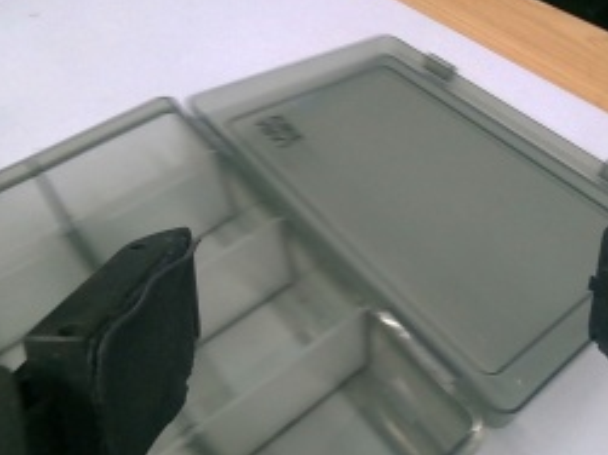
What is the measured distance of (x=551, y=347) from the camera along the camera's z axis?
18.9 centimetres

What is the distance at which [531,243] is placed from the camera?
21.8cm

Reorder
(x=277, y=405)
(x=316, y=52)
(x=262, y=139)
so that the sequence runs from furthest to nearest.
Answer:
(x=316, y=52), (x=262, y=139), (x=277, y=405)

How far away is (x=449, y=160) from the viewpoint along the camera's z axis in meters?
0.254

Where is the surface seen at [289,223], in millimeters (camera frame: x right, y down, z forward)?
(-5, -1, 187)

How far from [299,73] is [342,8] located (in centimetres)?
8.2

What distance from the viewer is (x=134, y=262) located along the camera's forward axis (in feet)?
0.273

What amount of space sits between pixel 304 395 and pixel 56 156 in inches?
5.72

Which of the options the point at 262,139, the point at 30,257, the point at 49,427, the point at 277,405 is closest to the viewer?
the point at 49,427

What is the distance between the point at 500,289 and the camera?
20.6 centimetres

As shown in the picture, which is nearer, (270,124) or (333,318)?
(333,318)

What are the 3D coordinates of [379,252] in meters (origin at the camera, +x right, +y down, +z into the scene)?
(0.033, 0.011, 0.224)

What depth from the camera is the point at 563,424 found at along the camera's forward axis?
0.174 metres

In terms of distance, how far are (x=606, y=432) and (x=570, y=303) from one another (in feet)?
0.159

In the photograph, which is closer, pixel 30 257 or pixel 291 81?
pixel 30 257

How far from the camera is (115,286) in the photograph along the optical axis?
0.076 m

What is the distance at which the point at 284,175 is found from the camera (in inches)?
10.03

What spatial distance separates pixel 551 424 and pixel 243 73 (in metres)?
0.252

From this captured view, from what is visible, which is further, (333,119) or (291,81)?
(291,81)

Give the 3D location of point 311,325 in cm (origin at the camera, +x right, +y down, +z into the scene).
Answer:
(0.3, 3.9, 20.9)

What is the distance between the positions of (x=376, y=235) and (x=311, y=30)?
0.178 meters

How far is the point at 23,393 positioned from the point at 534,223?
0.690 feet

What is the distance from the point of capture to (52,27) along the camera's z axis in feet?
1.242
